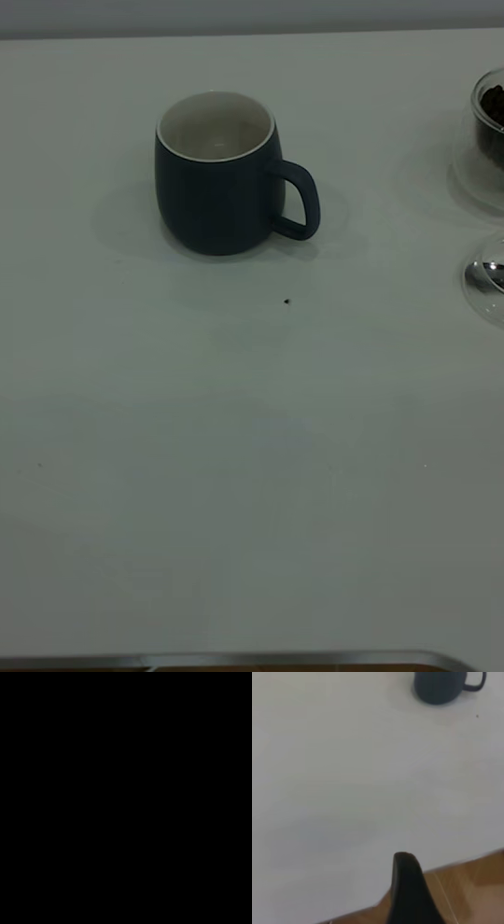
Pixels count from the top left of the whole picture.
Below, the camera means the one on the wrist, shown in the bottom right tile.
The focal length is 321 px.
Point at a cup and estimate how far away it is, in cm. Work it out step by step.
Pixel: (440, 685)
Endpoints: (414, 688), (481, 688)
Size in pixels = 481 − 414 = 67 px
Actual size ≈ 12.5 cm
Distance = focal length × actual size / size in pixels = 321 × 12.5 / 67 = 59.9 cm
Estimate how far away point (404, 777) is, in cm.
54.2
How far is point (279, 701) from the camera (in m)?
0.636
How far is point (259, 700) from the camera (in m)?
0.639
